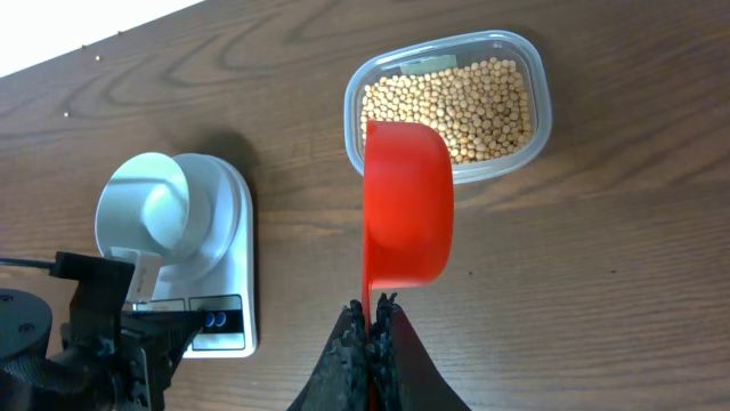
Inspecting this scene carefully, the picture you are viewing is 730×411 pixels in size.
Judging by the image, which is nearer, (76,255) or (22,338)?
(22,338)

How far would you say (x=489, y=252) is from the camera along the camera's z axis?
1.078 feet

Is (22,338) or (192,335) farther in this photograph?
(192,335)

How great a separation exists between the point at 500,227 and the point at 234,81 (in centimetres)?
36.0

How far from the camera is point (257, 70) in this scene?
0.46 metres

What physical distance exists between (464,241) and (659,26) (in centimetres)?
25.3

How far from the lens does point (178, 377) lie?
40.5 cm

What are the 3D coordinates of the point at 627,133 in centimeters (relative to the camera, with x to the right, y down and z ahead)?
(22.7, -6.0, 31.2)

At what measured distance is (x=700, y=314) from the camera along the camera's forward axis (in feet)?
0.90

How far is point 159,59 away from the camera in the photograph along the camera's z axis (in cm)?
51.7

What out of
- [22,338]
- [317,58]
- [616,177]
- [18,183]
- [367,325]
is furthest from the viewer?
[18,183]

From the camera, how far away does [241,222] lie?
0.39 m

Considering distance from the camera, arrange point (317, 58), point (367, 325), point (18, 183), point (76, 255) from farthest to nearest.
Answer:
point (18, 183) > point (317, 58) > point (76, 255) > point (367, 325)

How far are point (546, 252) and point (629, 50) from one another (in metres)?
0.20

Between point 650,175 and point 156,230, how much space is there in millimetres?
477

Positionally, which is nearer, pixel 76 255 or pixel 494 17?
pixel 76 255

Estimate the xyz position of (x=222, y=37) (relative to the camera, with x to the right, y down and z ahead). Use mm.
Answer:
(-183, -220, 486)

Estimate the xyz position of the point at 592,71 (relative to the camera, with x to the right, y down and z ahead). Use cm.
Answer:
(20.9, -12.0, 33.2)

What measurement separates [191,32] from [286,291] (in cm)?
38.4

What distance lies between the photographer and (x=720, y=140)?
11.44 inches

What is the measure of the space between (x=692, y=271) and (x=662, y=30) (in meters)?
0.21

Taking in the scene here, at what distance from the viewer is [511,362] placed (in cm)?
30.6

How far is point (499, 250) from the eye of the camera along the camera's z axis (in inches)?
12.87
